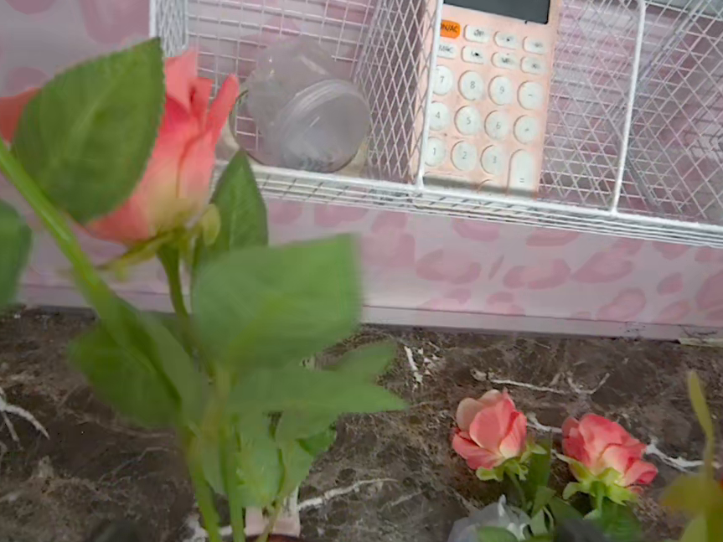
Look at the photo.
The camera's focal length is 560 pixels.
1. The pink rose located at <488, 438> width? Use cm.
6.6 cm
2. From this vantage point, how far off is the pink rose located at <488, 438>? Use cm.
49.7 cm
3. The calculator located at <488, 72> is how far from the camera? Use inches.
12.7 in
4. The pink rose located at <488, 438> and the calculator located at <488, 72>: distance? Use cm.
31.4 cm
